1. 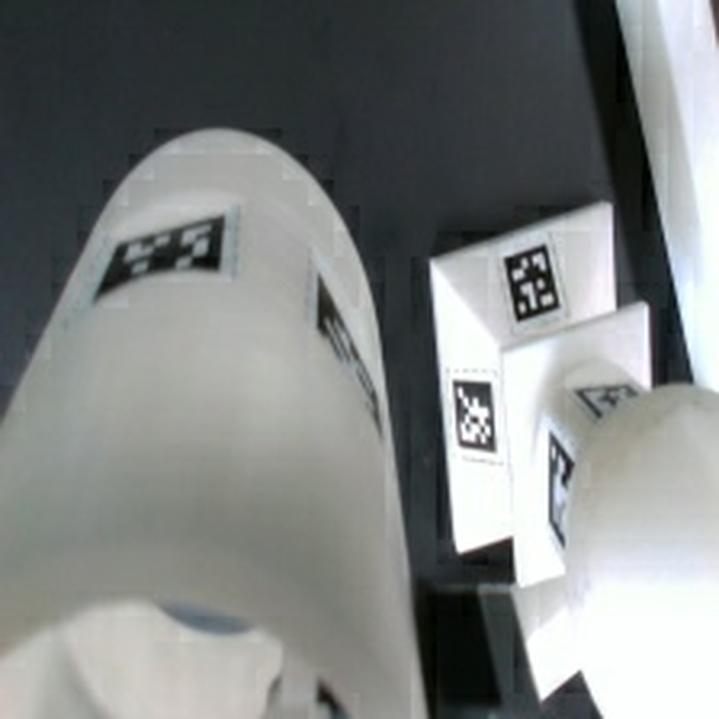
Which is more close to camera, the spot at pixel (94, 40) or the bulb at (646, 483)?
The bulb at (646, 483).
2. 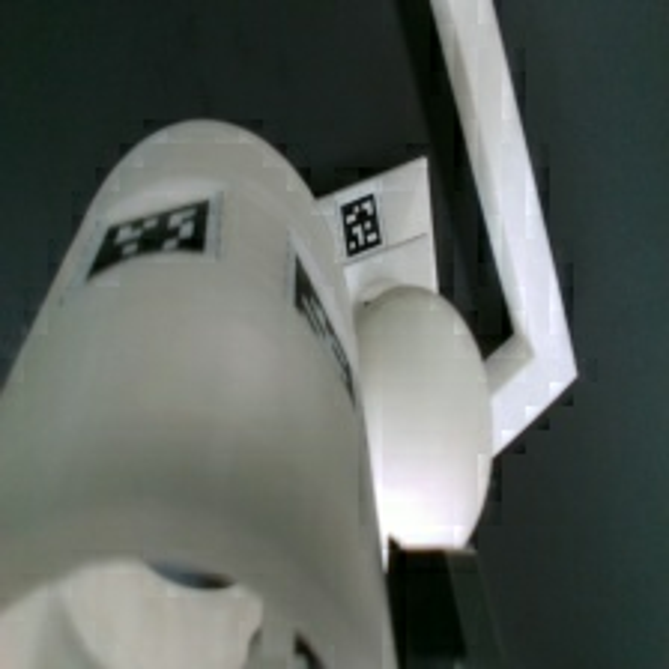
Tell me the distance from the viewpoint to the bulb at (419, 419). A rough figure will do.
17 cm.
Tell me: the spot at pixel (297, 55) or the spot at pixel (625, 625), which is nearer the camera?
The spot at pixel (297, 55).
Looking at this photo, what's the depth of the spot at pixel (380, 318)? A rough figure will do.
17 cm.
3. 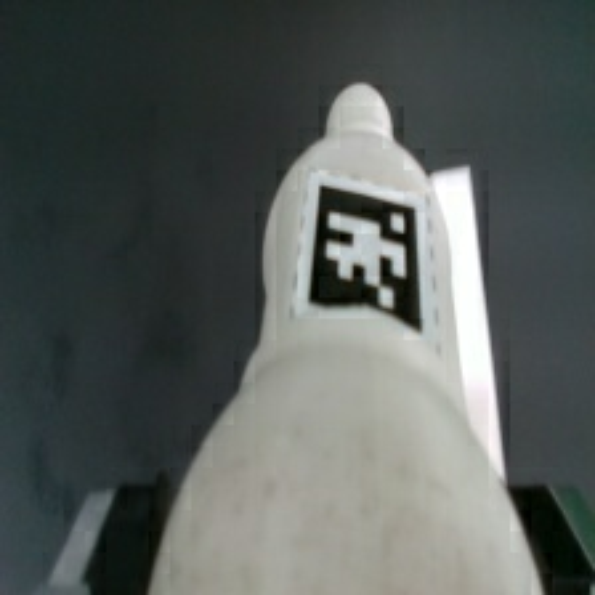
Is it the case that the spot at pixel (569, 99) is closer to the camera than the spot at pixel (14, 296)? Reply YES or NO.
NO.
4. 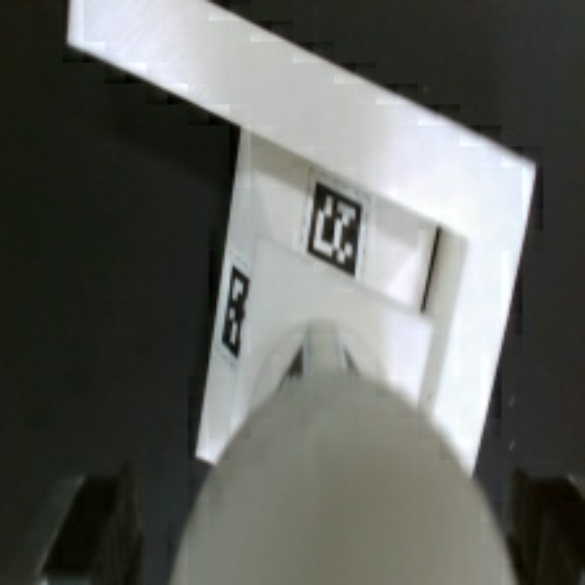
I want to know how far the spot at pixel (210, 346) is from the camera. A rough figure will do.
19 cm.
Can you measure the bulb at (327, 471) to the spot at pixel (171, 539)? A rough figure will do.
17 cm.
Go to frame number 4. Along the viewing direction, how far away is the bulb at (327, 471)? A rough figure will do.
6 cm.
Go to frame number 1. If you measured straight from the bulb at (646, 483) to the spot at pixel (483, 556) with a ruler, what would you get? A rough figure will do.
14 cm.
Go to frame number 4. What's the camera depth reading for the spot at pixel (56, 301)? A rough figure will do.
19 cm.
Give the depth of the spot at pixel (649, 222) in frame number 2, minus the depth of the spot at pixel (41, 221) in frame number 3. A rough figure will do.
12 cm.
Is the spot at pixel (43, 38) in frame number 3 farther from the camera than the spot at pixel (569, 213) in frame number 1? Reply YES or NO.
NO.
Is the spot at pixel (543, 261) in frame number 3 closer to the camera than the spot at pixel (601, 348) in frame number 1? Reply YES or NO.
NO.
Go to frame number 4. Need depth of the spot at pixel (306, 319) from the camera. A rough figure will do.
12 cm.
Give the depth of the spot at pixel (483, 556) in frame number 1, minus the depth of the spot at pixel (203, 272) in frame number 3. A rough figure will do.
8 cm.
